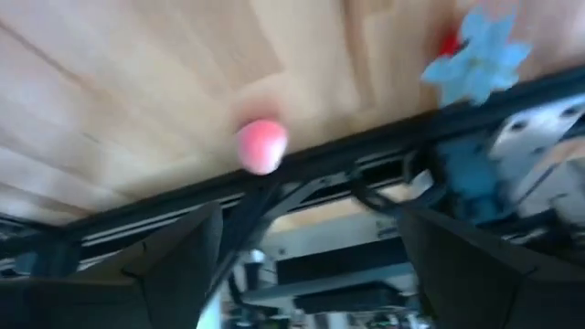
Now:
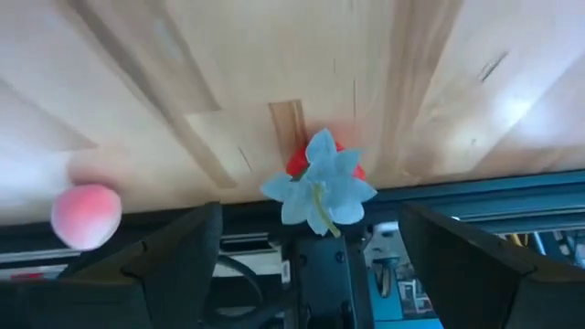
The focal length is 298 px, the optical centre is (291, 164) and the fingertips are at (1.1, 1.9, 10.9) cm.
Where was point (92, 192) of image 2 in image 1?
[266, 124]
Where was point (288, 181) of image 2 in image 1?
[447, 59]
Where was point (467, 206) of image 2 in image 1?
out of view
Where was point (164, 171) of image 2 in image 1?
[322, 96]
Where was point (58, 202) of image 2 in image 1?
[242, 137]
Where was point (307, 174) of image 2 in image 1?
[466, 50]
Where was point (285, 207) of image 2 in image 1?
[446, 88]
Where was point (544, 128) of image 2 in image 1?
out of view
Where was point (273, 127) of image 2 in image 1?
[427, 21]
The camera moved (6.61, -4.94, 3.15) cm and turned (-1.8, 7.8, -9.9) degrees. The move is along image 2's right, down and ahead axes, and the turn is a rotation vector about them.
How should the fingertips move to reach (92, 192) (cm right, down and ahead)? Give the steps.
Same point in image 1: (266, 124)
Lens distortion: small
Without the rotation = (266, 124) rotated by (1.8, -7.8, 9.9) degrees = (233, 106)
Parallax in x = 233 - 92 = 141 px
Pixels from centre = 233 - 291 = -58 px
Depth = (focal length * move right - pixels from centre * move ahead) / parallax = (298 * 6.61 - (-58) * 3.15) / 141 = (1969.78 - (-182.7)) / 141 = 2152.48 / 141 = 15.3 cm
Right of the camera ≈ -10.4 cm
Down from the camera ≈ 1.4 cm
Offset = (right, down, depth) - fingertips = (-10.4, 1.4, 15.3) - (1.1, 1.9, 10.9) = (-11.5, -0.5, 4.4) cm
Would the fingertips close on that exact spot? no
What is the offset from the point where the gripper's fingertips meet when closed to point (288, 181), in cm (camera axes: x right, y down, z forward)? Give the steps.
Same point in image 1: (447, 59)
Lens distortion: small
Without the rotation = (447, 59) rotated by (1.8, -7.8, 9.9) degrees = (415, 79)
Parallax in x = 415 - 288 = 127 px
Pixels from centre = 415 - 291 = 124 px
Depth = (focal length * move right - pixels from centre * move ahead) / parallax = (298 * 6.61 - 124 * 3.15) / 127 = (1969.78 - 390.6) / 127 = 1579.18 / 127 = 12.4 cm
Right of the camera = (x - centre x) * depth / focal length = (288 - 291) * 12.4 / 298 = -0.1 cm
Down from the camera = (y - centre y) * depth / focal length = (181 - 164) * 12.4 / 298 = 0.7 cm
Offset = (right, down, depth) - fingertips = (-0.1, 0.7, 12.4) - (1.1, 1.9, 10.9) = (-1.2, -1.2, 1.5) cm
Would the fingertips close on that exact spot? no
